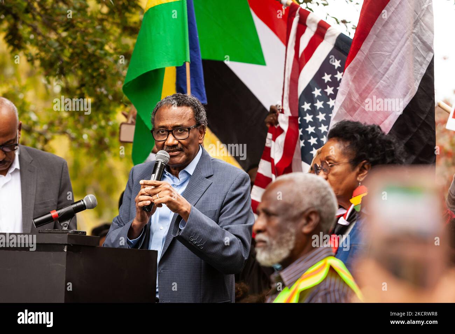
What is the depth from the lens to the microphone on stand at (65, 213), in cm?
326.2
